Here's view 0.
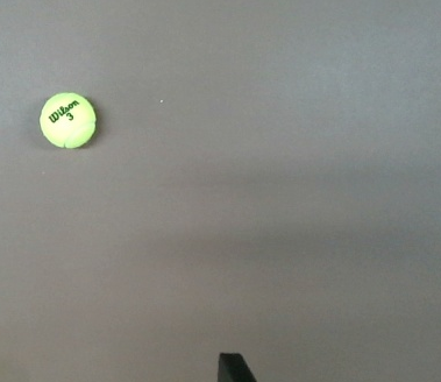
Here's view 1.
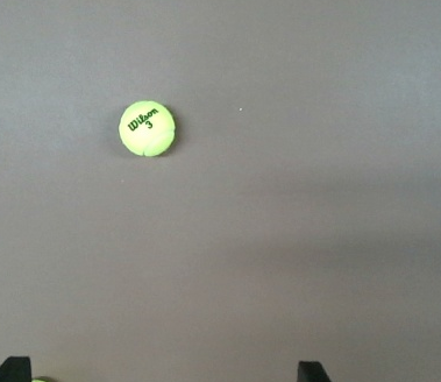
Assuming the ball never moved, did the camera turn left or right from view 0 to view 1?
left
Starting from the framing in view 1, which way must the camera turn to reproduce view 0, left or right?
right
